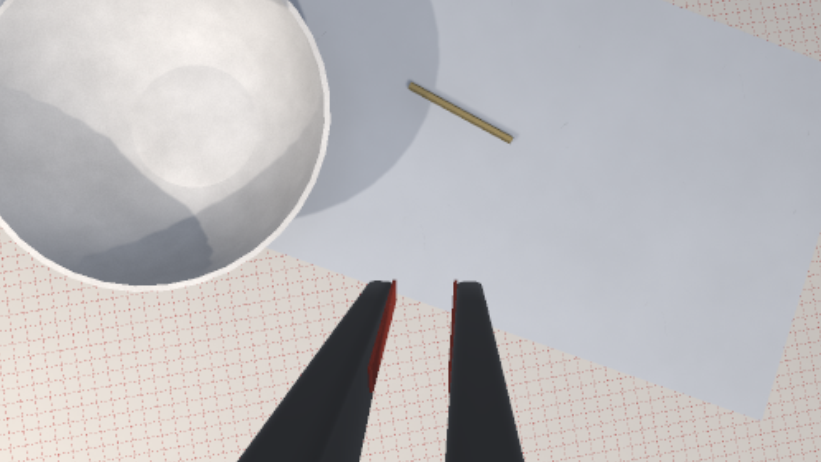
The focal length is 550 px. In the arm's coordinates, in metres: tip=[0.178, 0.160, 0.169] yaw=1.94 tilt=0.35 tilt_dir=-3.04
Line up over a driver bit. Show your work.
Driver bit: at (460, 113)
Going straight down, the gripper lands at: (421, 228)
Offset right in the image ≈ 0.025 m
Offset up in the image ≈ 0.073 m
Image right, in the arm's axes = (cos(yaw), sin(yaw)) = (cos(1.94), sin(1.94)) = (-0.361, 0.933)
Image up, in the arm's axes = (-sin(yaw), cos(yaw)) = (-0.933, -0.361)
Move = offset right * image right + offset up * image up = 0.025 * (-0.361, 0.933) + 0.073 * (-0.933, -0.361) = (-0.077, -0.003) m
Target = tip + move = (0.178, 0.160) + (-0.077, -0.003) = (0.101, 0.157) m
Length of the move = sqrt((-0.077)^2 + (-0.003)^2) = 0.077 m
Lined up before the move (within 0.02 m)? 0.077 >= 0.02, so no
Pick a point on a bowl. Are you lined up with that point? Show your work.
Bowl: at (154, 114)
Going straight down, the gripper lands at: (421, 228)
Offset right in the image ≈ -0.162 m
Offset up in the image ≈ 0.070 m
Image right, in the arm's axes = (cos(yaw), sin(yaw)) = (cos(1.94), sin(1.94)) = (-0.361, 0.933)
Image up, in the arm's axes = (-sin(yaw), cos(yaw)) = (-0.933, -0.361)
Move = offset right * image right + offset up * image up = -0.162 * (-0.361, 0.933) + 0.070 * (-0.933, -0.361) = (-0.007, -0.176) m
Target = tip + move = (0.178, 0.160) + (-0.007, -0.176) = (0.171, -0.016) m
Length of the move = sqrt((-0.007)^2 + (-0.176)^2) = 0.176 m
Lined up (within 0.02 m)? 0.176 >= 0.02, so no
